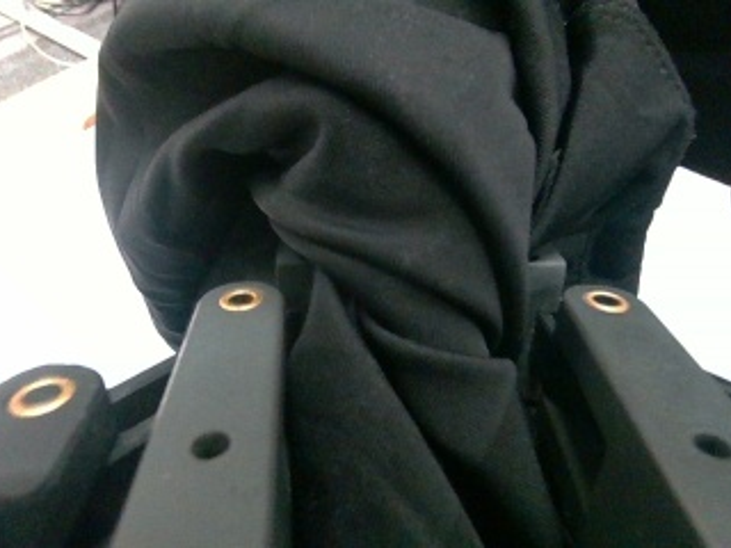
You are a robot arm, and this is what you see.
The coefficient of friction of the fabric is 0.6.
Question: Give an estimate of the distance between the black cloth at [394, 229] and point [311, 272]. Use a full sentence.
Answer: A straight line from the black cloth at [394, 229] to point [311, 272] would be 15 mm long.

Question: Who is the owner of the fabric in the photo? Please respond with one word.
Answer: Unknown

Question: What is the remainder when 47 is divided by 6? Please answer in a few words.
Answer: The remainder is 5

Question: Is the black cloth at [394, 229] nearer than 100 mm to the camera or not? (yes/no)
Answer: yes

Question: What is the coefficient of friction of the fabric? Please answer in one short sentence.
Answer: The coefficient of friction of the fabric is 0.6.

Question: Please report the distance between the lens and point [727, 297]. Use a full sentence.
Answer: Point [727, 297] lies at roughly 368 mm from the camera.

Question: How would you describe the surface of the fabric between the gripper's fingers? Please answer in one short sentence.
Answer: The fabric is plain and gathered into deep folds and creases.

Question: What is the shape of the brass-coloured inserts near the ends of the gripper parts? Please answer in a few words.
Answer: Round, like rings

